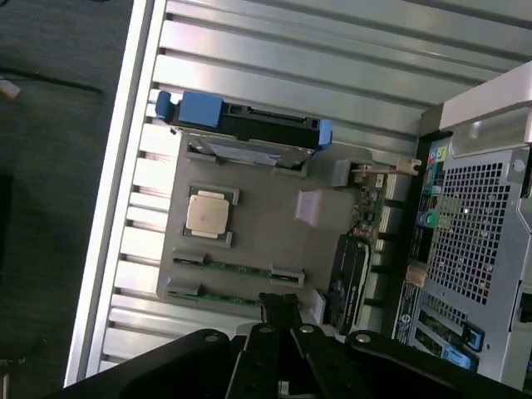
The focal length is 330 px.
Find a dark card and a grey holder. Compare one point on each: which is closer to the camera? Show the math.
Dark card: at (348, 271), depth ≈ 31.1 cm
Grey holder: at (266, 224), depth ≈ 37.0 cm
Compare the depths: 31.1 < 37.0
Answer: dark card
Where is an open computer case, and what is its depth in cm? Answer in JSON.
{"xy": [483, 216], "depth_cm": 26.3}
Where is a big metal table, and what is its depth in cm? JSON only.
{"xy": [290, 50], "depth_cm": 37.7}
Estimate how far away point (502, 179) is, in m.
0.25
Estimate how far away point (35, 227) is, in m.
1.19
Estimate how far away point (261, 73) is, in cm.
37.9
